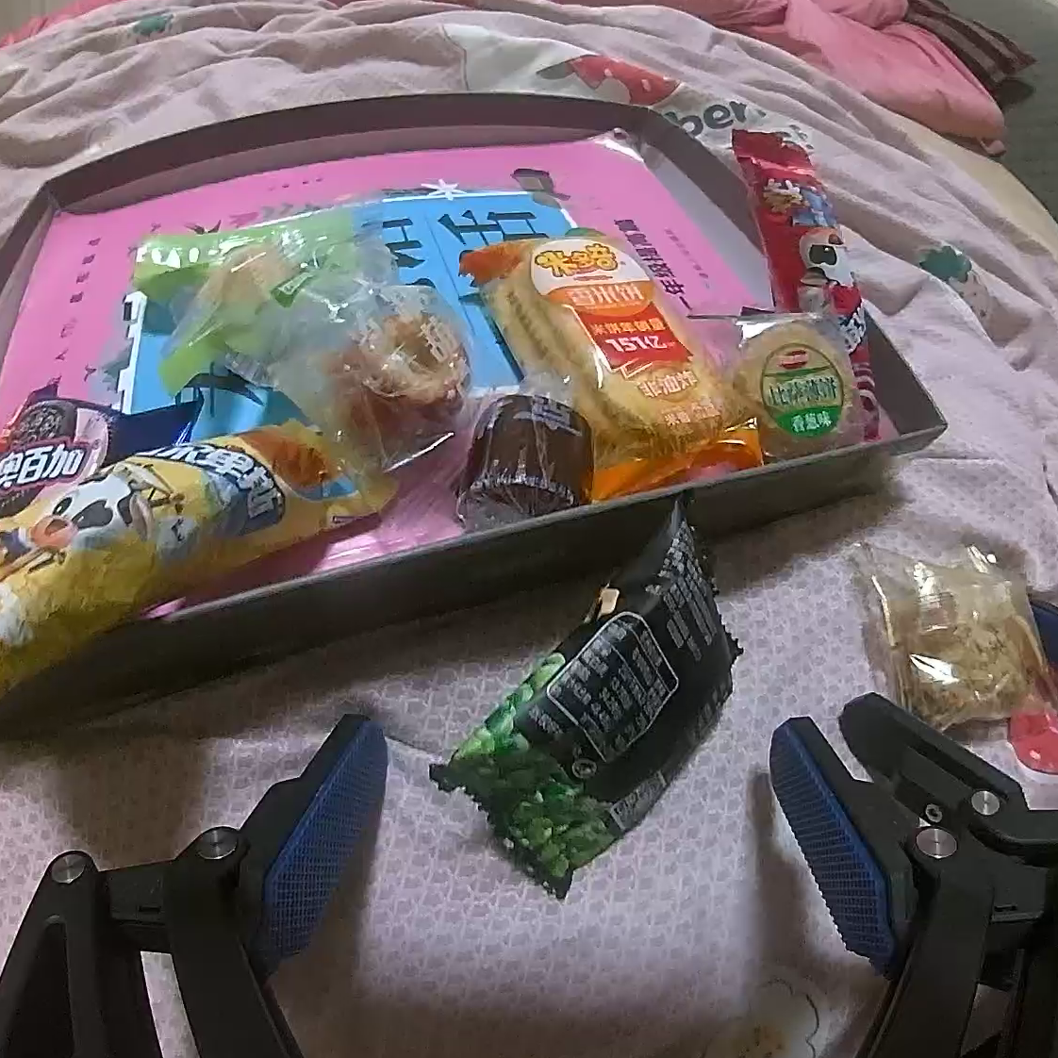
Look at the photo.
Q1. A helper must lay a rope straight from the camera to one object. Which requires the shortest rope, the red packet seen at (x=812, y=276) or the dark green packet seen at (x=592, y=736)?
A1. the dark green packet

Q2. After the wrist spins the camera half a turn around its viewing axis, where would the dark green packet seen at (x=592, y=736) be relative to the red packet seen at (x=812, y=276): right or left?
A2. right

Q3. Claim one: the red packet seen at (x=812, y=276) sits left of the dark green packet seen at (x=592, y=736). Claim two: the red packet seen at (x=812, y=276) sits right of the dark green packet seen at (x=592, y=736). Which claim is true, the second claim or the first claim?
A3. the second claim

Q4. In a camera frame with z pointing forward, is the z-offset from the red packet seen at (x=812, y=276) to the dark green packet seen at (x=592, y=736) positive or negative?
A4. negative

